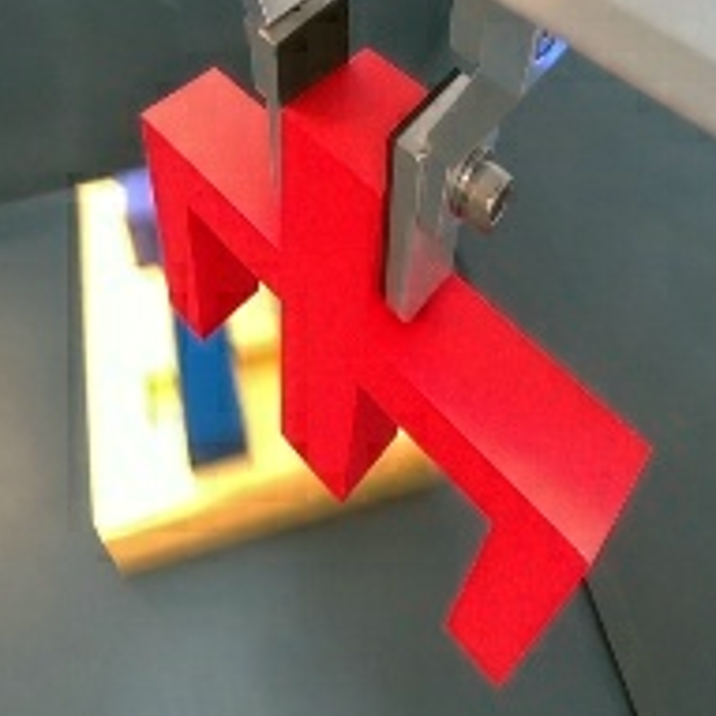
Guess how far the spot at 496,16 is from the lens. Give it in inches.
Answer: around 3.8 inches
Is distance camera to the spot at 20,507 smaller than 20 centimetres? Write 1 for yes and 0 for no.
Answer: 0
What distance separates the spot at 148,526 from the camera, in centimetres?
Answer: around 36.0 centimetres
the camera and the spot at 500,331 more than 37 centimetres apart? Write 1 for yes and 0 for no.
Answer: 0
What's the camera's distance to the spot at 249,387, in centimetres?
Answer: around 41.8 centimetres
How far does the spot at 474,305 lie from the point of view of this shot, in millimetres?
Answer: around 157 millimetres
